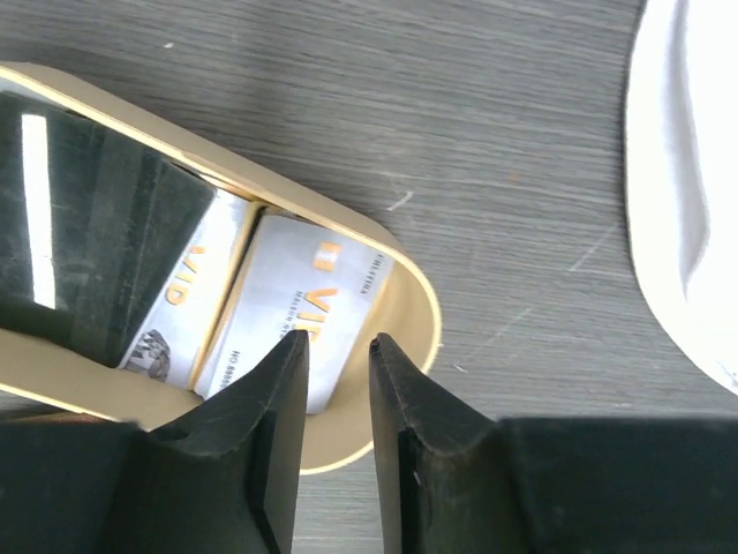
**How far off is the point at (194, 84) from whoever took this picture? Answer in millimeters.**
174 mm from the camera.

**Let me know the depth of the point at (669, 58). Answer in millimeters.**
I'd say 192 mm.

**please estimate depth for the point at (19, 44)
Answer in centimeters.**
About 16 cm.

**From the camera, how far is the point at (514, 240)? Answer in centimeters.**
22 cm.

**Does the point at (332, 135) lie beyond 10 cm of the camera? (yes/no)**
Yes

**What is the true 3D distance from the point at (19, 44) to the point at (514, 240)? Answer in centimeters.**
Just about 20 cm.

